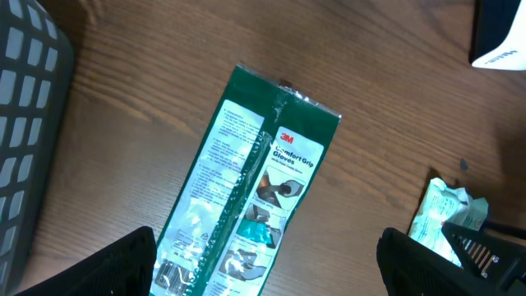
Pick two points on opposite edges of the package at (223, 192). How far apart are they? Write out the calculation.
Actual size ≈ 12.8 cm
Edges: (188, 176), (289, 222)
Size in the image = √((289 - 188)² + (222 - 176)²) = 111 px
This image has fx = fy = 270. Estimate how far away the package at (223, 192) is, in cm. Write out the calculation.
Depth = focal length × actual size / size in the image = 270 × 12.8 / 111 = 31.1 cm
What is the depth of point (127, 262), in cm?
8.2
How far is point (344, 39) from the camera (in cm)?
32.1
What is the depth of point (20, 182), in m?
0.25
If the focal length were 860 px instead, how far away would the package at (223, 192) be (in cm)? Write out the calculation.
Depth = focal length × actual size / size in the image = 860 × 12.8 / 111 = 99.2 cm
